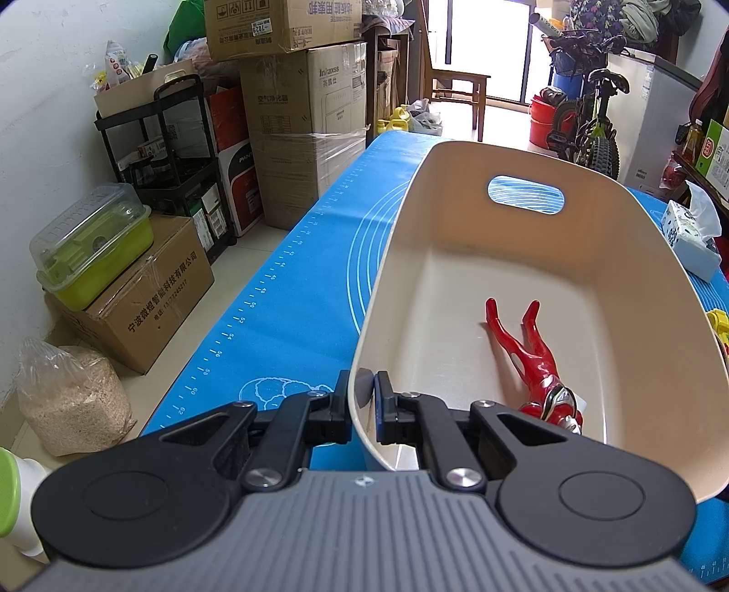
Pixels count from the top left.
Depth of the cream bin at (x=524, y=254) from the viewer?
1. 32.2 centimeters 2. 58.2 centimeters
1
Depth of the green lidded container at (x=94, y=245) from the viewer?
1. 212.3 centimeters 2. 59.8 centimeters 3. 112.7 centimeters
2
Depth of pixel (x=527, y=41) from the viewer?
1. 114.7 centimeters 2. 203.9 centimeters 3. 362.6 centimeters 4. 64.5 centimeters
2
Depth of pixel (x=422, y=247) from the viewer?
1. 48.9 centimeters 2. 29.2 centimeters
2
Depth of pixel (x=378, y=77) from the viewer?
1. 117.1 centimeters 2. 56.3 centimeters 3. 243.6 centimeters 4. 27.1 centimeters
1
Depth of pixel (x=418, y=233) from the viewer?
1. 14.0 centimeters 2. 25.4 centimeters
2
